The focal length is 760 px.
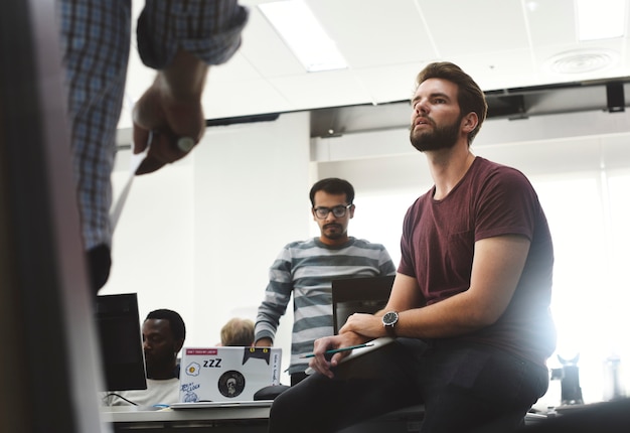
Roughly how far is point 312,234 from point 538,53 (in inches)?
96.8

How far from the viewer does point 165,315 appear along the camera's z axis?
3.31m

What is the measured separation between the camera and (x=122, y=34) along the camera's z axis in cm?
55

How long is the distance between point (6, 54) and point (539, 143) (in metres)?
6.87

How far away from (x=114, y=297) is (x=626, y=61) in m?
4.81

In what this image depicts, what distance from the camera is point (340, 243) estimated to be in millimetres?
3230

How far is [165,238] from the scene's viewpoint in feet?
23.3

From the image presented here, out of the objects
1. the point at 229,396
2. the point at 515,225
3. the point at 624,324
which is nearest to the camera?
the point at 515,225

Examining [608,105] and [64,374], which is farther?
[608,105]

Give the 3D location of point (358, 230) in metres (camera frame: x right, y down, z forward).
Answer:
(0.40, 0.12, 6.98)

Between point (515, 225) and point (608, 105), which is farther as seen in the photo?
point (608, 105)

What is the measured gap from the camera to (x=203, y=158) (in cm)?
703

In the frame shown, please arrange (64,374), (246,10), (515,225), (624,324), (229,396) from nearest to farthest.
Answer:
(64,374), (246,10), (515,225), (229,396), (624,324)

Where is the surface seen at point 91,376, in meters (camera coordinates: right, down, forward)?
(-0.07, 0.05, 0.23)

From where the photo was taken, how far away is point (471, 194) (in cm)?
141

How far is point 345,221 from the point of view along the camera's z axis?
323 centimetres

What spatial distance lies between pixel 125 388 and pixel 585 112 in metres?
5.35

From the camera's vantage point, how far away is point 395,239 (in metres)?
6.84

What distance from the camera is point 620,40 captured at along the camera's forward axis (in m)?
5.29

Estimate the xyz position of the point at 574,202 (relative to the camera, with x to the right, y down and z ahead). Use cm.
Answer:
(223, -12, 656)

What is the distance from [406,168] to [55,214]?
6.89 metres

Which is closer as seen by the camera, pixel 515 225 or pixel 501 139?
pixel 515 225

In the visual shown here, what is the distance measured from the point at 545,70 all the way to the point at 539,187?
1.20 m
